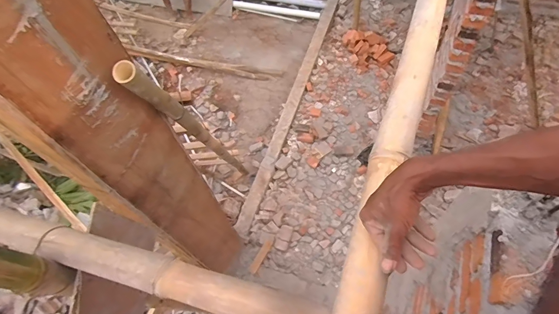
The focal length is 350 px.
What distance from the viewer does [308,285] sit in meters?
2.29

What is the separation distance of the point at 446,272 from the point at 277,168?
2093 mm

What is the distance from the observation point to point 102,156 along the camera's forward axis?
0.97m

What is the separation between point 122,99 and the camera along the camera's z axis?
98.1 centimetres

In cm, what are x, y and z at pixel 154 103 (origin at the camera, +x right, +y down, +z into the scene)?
(-37.6, -16.2, 104.7)

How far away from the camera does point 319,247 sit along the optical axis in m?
2.50

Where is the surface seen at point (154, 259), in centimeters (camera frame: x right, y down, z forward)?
(-20.7, 17.0, 57.7)

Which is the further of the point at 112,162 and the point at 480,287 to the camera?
the point at 112,162

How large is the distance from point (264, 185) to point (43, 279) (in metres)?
2.22

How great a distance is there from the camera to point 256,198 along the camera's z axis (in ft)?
8.99

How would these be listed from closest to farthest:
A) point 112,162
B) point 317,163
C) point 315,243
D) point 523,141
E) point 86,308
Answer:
1. point 523,141
2. point 86,308
3. point 112,162
4. point 315,243
5. point 317,163

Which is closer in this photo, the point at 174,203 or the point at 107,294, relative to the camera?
the point at 107,294

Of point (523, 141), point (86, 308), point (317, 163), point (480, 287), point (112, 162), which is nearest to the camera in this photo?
point (523, 141)

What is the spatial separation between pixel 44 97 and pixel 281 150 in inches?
88.06

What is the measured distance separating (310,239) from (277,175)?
0.59m

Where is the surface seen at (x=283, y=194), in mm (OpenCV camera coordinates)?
(33, 296, 2739)

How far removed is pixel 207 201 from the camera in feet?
5.70

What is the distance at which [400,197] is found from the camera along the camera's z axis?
43.9 centimetres

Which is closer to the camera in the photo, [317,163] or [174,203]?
[174,203]

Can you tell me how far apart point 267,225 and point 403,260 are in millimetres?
2172

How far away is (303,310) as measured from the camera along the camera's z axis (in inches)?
20.06

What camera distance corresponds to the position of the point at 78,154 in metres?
0.89

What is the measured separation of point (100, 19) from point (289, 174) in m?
2.09
